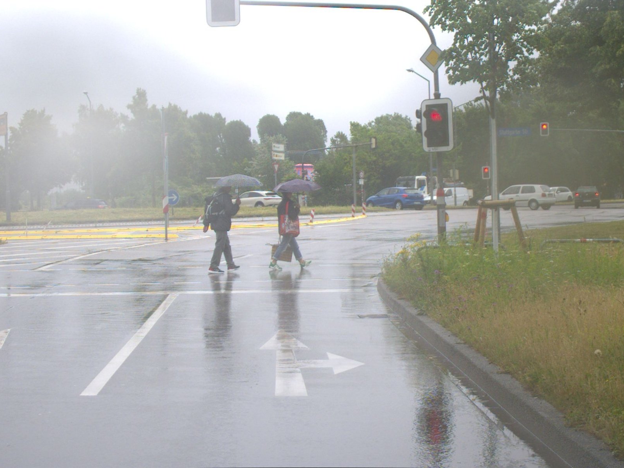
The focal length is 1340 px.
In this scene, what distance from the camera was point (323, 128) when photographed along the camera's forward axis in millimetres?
62294

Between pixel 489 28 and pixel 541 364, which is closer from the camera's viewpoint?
pixel 541 364

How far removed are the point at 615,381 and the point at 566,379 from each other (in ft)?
1.15

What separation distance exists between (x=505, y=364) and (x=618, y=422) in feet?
10.1

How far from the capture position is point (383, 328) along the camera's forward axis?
6256cm

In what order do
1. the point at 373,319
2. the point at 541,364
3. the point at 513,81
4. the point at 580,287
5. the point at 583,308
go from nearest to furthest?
the point at 541,364, the point at 583,308, the point at 580,287, the point at 513,81, the point at 373,319

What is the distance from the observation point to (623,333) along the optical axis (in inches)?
434

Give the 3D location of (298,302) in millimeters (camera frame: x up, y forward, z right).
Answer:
(-1302, 25498, -263)

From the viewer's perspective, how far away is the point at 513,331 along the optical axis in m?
12.2

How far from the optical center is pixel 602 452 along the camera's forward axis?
7.32m

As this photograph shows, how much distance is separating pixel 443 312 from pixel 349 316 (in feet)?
157

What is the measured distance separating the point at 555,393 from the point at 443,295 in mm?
6233

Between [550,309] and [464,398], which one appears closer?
[550,309]

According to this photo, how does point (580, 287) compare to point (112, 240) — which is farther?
point (112, 240)

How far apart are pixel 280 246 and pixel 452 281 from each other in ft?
32.8

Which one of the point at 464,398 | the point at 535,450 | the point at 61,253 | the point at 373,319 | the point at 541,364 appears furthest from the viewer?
the point at 373,319

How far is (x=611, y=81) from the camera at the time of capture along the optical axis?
32.4m

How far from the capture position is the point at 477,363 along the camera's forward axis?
11.1 metres

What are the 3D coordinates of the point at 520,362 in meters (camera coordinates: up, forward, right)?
(-0.99, 10.39, 1.62)

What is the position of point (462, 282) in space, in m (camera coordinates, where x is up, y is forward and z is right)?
(-0.58, 16.25, 1.83)

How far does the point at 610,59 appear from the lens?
32494mm

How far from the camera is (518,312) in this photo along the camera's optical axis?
43.8 ft

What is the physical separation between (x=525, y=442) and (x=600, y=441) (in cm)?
99
